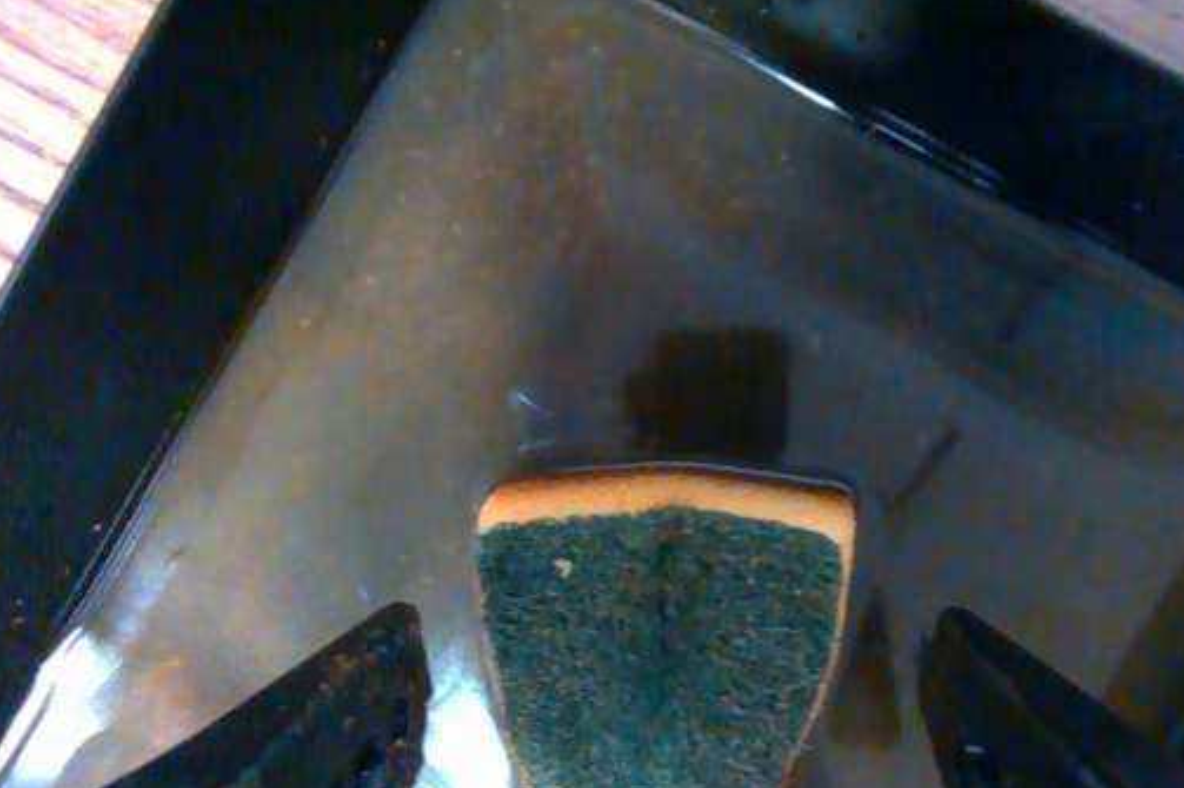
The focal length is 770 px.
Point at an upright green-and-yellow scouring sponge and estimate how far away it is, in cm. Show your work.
Pixel: (664, 570)
Opposite edges: (483, 632), (843, 632)
Size in pixels = 843 - 483 = 360 px
Actual size: about 4.8 cm
Depth = focal length * actual size / size in pixels = 770 * 4.8 / 360 = 10.3 cm
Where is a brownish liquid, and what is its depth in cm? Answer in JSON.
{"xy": [622, 259], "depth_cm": 13.1}
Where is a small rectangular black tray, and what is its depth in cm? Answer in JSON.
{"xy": [175, 306], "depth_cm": 11.6}
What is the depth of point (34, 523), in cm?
11.2
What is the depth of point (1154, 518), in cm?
12.8
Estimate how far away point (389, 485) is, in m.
0.13
